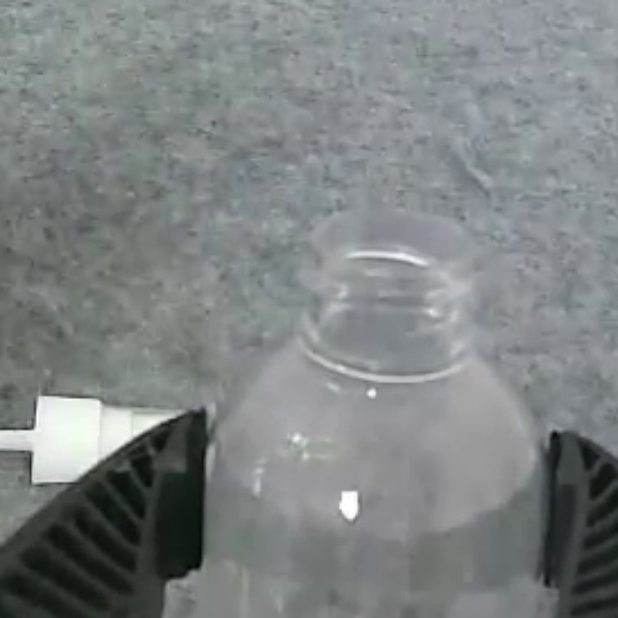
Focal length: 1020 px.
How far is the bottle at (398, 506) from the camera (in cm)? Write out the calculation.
Physical span ≈ 4.1 cm
Edges: (206, 504), (543, 509)
Span in pixels = √((543 - 206)² + (509 - 504)²) = 337 px
Depth = focal length · physical span / span in pixels = 1020 · 4.1 / 337 = 12.4 cm
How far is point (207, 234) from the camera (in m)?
0.334
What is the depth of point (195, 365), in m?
0.306
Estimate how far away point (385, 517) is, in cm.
12.0
